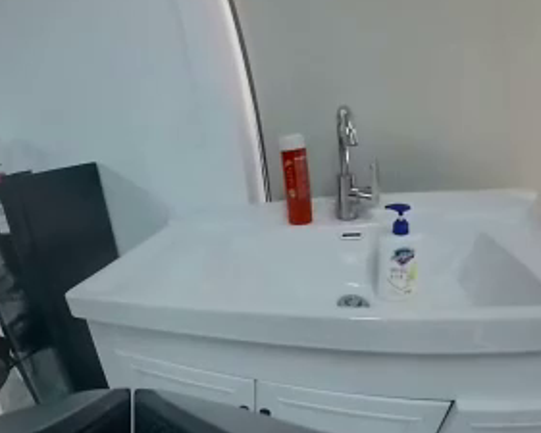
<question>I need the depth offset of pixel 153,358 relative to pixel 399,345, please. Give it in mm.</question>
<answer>86 mm</answer>
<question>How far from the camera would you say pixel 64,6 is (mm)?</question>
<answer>748 mm</answer>
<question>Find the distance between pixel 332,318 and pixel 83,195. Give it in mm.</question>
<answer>846 mm</answer>
